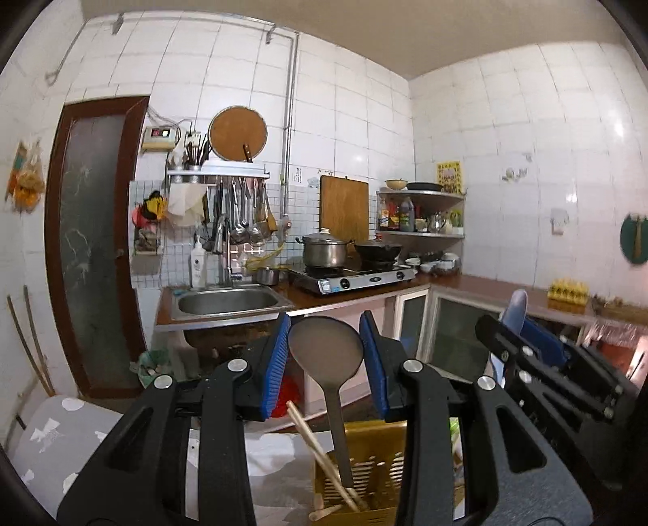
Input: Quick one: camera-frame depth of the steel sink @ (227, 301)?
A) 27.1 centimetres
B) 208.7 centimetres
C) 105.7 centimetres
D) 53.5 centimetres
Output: C)
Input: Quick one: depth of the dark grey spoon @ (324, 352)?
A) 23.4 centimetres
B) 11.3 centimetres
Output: B)
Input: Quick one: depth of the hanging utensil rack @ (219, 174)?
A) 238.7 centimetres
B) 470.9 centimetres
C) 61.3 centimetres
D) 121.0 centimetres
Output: D)
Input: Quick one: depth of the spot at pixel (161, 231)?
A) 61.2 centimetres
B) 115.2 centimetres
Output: B)
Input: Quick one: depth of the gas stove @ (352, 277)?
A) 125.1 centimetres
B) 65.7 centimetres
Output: A)
